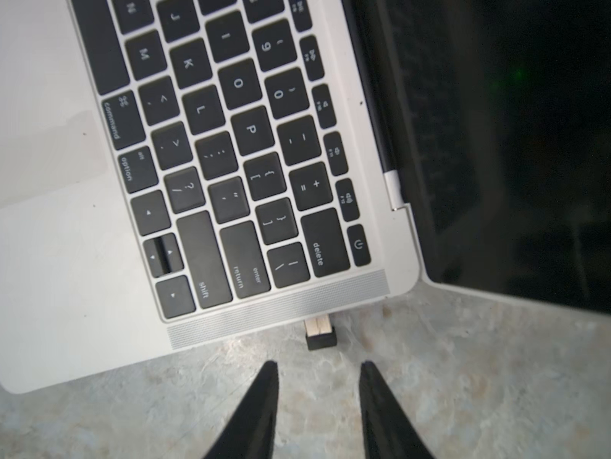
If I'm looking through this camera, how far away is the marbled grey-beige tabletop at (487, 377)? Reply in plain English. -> The image puts the marbled grey-beige tabletop at a depth of 12.5 cm.
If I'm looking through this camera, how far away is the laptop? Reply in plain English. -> The image puts the laptop at a depth of 12.2 cm.
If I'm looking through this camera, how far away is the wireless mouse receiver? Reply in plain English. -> The image puts the wireless mouse receiver at a depth of 12.4 cm.
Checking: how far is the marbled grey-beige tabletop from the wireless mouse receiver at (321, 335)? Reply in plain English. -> From the marbled grey-beige tabletop to the wireless mouse receiver it is 8.4 cm.
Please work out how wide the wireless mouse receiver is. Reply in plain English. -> The real-world width of the wireless mouse receiver is close to 1.4 cm.
